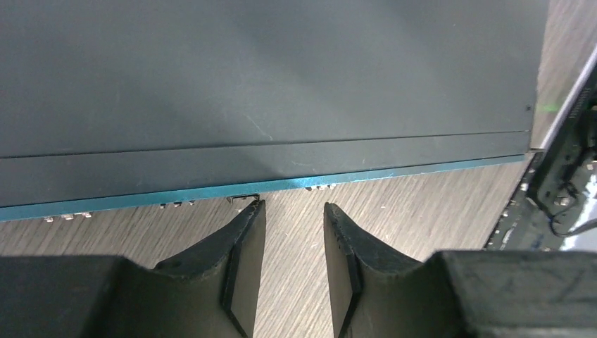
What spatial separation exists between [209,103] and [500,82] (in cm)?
16.7

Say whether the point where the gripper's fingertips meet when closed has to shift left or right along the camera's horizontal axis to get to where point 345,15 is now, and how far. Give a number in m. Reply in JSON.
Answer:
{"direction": "right", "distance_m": 0.023}

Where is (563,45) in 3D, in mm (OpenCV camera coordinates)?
(235, -111, 266)

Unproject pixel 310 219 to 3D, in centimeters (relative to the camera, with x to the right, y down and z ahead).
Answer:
(0.7, 3.0, 19.2)

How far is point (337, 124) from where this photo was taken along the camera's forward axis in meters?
0.138

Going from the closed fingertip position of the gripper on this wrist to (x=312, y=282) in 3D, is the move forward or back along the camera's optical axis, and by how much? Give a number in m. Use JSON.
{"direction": "forward", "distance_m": 0.052}

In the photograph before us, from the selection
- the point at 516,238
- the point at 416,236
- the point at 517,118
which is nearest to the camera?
the point at 517,118

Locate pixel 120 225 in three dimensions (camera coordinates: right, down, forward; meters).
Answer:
(-0.087, 0.027, 0.148)

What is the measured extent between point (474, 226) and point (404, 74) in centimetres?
17.7

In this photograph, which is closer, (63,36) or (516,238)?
(63,36)

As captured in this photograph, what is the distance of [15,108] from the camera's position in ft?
0.304

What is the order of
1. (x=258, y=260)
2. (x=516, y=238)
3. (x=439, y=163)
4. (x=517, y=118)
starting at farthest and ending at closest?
(x=516, y=238) > (x=517, y=118) > (x=439, y=163) > (x=258, y=260)

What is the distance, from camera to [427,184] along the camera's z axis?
228 mm

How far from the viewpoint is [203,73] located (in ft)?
0.368

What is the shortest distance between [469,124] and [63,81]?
0.621 ft

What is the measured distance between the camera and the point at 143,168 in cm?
11.0

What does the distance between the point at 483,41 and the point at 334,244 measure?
0.147m

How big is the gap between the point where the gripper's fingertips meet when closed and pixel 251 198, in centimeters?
3.4

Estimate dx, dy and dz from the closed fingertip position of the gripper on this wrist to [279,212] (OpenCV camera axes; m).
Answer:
(-0.009, 0.007, 0.033)

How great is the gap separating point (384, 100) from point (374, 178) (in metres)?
0.038

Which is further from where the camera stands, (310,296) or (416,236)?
(416,236)

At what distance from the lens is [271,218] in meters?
0.181

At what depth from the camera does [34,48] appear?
92 mm

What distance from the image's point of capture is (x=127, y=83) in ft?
0.338

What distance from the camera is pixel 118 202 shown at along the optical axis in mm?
108
